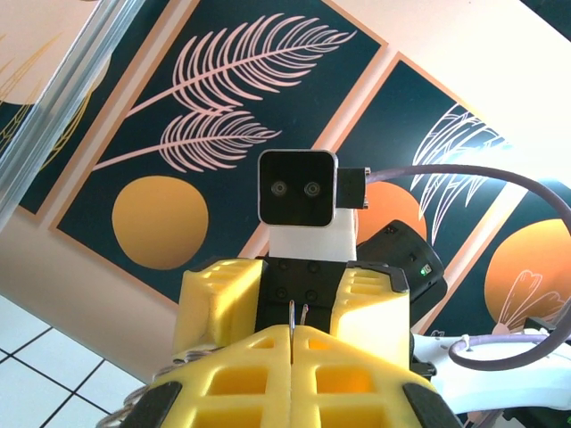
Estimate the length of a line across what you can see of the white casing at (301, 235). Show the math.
Real span ≈ 4.8 cm
Edges: (269, 235), (355, 235)
Span in the image = 355 - 269 = 86 px
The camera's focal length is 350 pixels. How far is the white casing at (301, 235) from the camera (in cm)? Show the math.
Distance = focal length · real span / span in the image = 350 · 4.8 / 86 = 19.5 cm
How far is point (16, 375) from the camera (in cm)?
46.5
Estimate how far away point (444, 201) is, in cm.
67.4
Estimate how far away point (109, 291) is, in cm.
65.9
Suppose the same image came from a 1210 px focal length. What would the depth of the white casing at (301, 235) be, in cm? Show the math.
Distance = focal length · real span / span in the image = 1210 · 4.8 / 86 = 67.5 cm
